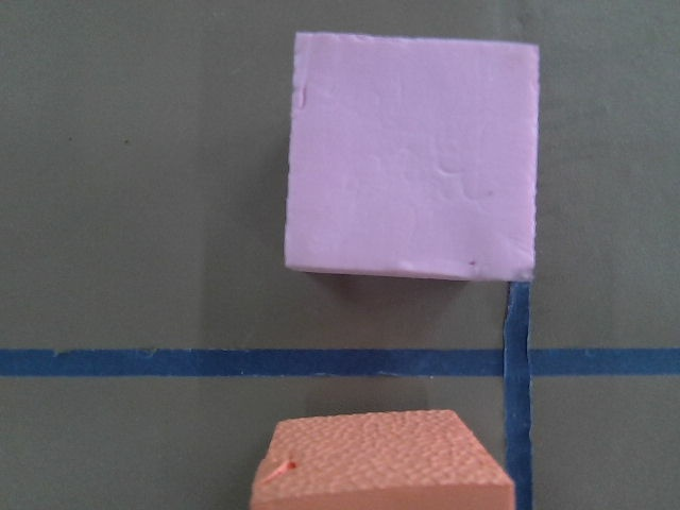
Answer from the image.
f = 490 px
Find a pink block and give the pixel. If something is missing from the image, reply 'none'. (412, 168)
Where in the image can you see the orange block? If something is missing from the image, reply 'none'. (384, 460)
